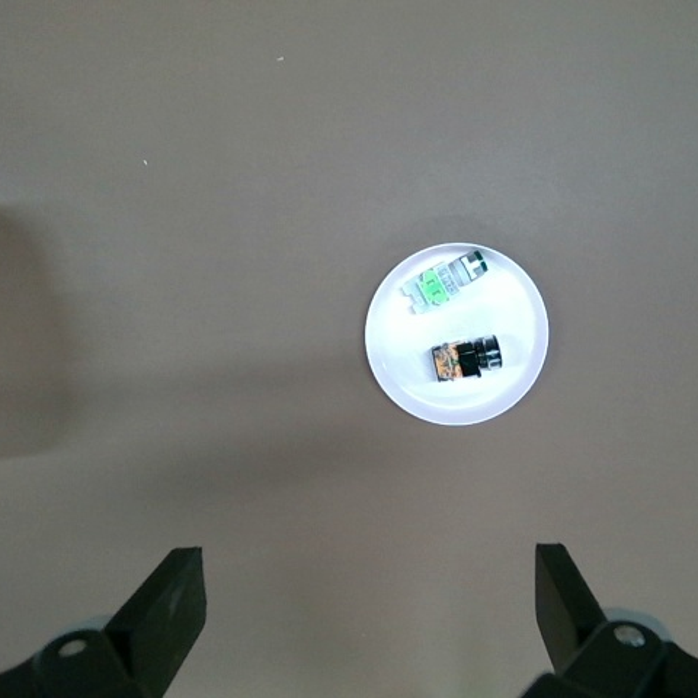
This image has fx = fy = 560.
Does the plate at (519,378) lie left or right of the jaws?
right

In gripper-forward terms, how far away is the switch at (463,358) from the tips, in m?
around 0.396 m

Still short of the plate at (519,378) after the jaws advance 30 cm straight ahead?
yes

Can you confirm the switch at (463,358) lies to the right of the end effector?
yes

